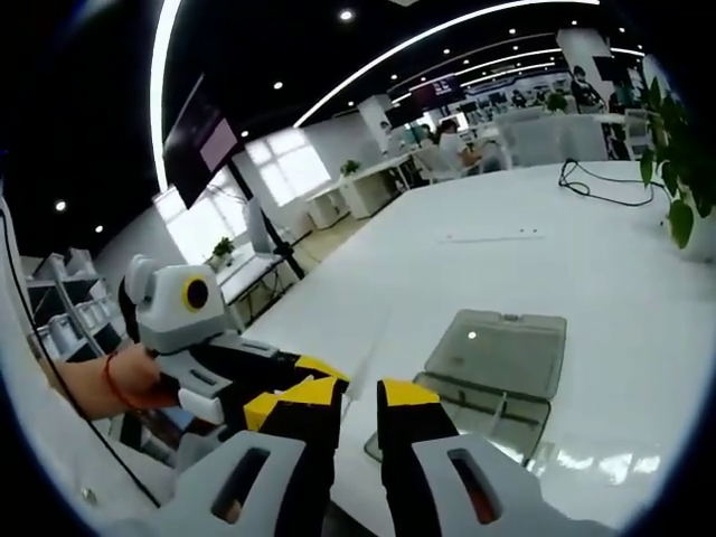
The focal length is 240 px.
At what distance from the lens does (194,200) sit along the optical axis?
86.8 centimetres

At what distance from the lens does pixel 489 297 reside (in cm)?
35.1

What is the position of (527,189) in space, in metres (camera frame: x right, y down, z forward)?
(0.548, -0.274, 0.590)

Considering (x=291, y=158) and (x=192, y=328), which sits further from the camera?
(x=291, y=158)

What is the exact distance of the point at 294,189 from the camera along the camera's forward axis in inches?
201.88

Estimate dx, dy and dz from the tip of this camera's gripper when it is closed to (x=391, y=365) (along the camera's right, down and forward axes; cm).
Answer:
(4.5, 7.7, 21.4)

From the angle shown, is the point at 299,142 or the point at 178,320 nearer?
the point at 178,320

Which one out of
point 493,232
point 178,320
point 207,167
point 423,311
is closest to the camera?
point 178,320

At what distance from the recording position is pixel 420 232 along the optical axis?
0.701 meters

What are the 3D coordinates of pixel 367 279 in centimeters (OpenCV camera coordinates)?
(2.3, 1.4, 60.9)

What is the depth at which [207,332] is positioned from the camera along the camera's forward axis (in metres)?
0.164

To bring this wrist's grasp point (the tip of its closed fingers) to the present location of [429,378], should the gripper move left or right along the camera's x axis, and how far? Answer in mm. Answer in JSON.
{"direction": "right", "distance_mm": 78}

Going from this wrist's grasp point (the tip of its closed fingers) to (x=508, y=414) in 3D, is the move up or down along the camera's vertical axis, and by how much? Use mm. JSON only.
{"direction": "down", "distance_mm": 89}

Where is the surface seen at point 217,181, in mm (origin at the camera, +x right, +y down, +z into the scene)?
(-2967, -1938, 4072)

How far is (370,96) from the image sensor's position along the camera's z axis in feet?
15.345

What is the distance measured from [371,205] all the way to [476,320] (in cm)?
395.3

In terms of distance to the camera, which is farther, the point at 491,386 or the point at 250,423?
the point at 491,386

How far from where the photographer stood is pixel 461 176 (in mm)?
1895

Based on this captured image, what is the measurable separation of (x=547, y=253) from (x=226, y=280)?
2122 mm

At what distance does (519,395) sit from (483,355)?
0.081m

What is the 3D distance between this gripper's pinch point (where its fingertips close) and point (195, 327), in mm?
134

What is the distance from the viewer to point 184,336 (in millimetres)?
138

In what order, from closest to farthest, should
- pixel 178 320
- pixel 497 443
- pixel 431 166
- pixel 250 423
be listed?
pixel 250 423
pixel 178 320
pixel 497 443
pixel 431 166

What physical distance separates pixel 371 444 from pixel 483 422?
124 millimetres

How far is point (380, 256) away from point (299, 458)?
0.654 metres

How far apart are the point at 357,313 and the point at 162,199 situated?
520.4 centimetres

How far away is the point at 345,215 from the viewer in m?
5.096
